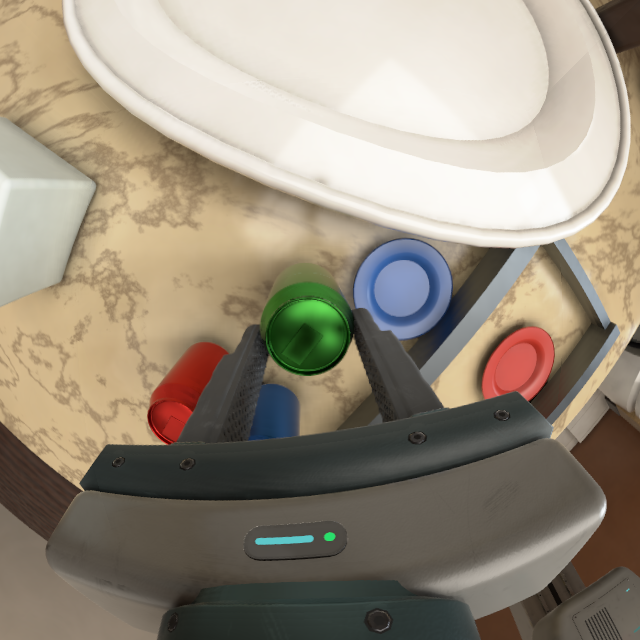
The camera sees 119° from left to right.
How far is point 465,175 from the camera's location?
0.664 feet

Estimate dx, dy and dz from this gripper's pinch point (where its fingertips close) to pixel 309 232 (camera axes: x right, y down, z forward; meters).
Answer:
(-0.002, -0.089, 0.066)

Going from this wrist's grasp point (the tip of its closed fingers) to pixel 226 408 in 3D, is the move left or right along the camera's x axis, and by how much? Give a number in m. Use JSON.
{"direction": "left", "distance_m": 0.029}

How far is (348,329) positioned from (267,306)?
1.98 inches

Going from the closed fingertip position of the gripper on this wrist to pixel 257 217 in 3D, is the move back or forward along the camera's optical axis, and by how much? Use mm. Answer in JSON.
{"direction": "forward", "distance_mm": 60}

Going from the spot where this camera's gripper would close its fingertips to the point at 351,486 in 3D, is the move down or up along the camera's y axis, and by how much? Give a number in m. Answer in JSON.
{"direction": "down", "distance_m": 0.027}

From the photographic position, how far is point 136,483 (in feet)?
0.20

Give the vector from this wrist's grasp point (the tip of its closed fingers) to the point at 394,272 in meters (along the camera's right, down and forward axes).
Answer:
(0.078, -0.054, 0.076)

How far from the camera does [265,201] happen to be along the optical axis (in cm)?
26.3

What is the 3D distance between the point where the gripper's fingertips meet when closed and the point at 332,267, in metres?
0.10

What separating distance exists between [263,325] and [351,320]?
53mm

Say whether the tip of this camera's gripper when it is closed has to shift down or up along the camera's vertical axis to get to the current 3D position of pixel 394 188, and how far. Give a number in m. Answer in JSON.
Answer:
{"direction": "up", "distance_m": 0.105}

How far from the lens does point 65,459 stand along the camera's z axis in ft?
1.22

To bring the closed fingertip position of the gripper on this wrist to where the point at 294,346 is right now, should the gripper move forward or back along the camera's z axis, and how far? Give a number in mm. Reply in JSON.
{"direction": "back", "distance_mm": 27}

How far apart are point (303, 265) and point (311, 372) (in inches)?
3.77

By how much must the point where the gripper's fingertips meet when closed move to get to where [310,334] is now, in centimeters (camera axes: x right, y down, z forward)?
(0.2, 0.0, -2.9)

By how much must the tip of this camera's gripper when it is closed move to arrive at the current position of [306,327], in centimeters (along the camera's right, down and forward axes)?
(0.0, -0.4, -3.0)

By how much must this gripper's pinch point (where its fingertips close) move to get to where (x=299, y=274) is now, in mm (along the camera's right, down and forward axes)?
(-7, -40, 1)

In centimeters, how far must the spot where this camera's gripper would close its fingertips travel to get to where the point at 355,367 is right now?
12.9

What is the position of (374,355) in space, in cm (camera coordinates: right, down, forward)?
(2.5, 1.6, 13.7)
